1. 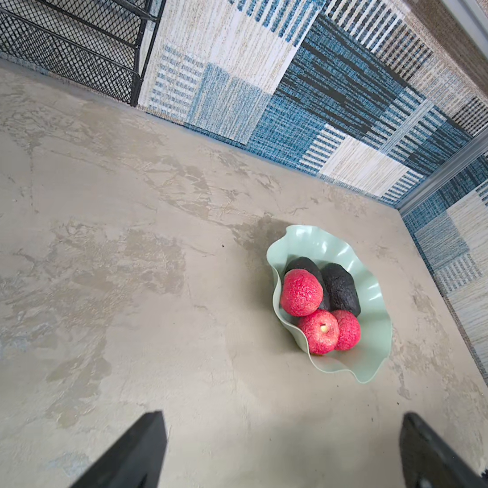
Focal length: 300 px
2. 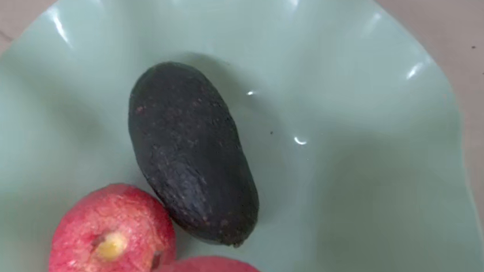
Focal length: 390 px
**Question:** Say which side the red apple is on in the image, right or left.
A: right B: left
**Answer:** B

